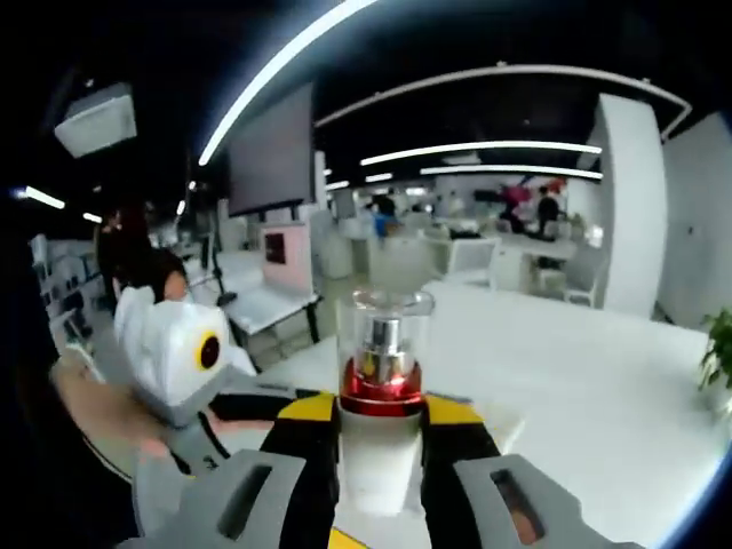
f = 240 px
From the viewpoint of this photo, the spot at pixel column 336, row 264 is 3.87 metres away.
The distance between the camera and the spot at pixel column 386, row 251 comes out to 3.02 metres.
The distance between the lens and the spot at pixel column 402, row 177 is 4.64 metres.
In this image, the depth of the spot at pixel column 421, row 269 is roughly 2.82 metres.
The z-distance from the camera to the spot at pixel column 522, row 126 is 2.84 metres.
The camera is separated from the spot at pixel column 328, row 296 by 3.17 metres.
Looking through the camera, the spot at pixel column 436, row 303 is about 0.99 metres away.
